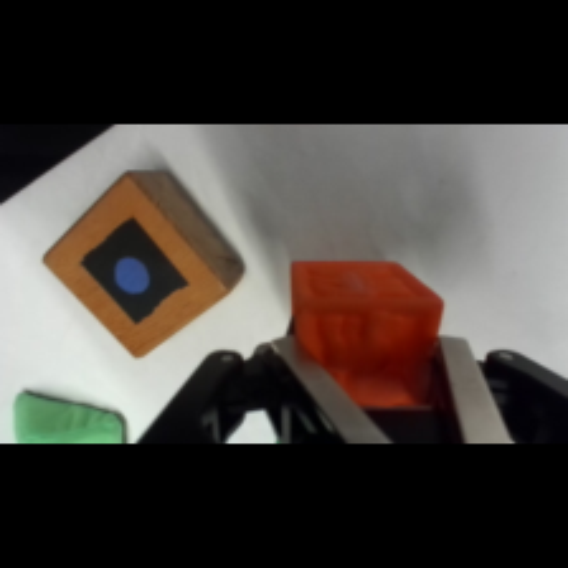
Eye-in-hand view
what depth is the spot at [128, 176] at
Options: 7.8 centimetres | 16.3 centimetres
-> 16.3 centimetres
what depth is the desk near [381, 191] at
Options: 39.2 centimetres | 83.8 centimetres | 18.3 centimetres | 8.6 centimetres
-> 18.3 centimetres
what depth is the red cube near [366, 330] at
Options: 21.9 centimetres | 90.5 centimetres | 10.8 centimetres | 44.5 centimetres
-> 10.8 centimetres
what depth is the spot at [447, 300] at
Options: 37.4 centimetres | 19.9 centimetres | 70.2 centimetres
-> 19.9 centimetres
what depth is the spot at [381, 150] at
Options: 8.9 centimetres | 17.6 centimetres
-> 17.6 centimetres
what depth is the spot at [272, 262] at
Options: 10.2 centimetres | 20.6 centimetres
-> 20.6 centimetres
